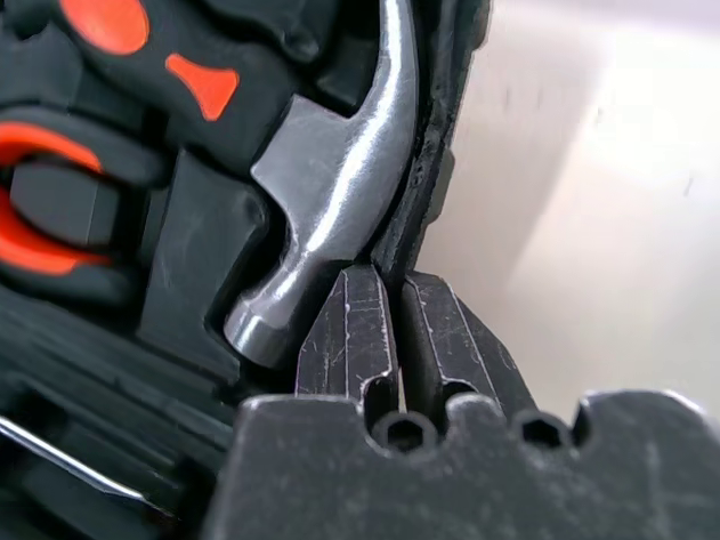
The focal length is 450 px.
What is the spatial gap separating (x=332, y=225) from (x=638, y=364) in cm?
9.8

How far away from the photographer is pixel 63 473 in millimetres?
94

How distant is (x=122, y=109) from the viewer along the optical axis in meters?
0.094

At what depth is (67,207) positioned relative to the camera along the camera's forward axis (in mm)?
111

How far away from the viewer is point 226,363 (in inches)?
3.68

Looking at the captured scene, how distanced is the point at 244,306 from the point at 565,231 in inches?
4.12

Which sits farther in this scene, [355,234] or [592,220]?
[592,220]

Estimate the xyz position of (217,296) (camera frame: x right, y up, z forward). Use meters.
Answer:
(-0.030, -0.005, 0.093)

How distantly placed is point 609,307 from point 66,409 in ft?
0.474

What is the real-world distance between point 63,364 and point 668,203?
17.3 cm

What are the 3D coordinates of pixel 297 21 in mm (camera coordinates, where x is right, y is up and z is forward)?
(-12, 47, 84)

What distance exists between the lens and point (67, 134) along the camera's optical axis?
93 mm

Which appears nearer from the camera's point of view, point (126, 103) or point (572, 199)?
point (126, 103)

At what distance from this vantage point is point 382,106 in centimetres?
8.6

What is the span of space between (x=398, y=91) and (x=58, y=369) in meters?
0.095

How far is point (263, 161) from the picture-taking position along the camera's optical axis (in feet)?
0.298

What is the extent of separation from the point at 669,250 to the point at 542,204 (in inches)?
1.53

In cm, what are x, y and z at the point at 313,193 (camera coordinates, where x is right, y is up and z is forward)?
(-0.9, 1.5, 9.0)

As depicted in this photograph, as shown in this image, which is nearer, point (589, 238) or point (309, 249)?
point (309, 249)

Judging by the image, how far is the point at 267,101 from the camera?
0.088 m

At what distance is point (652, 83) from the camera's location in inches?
6.08
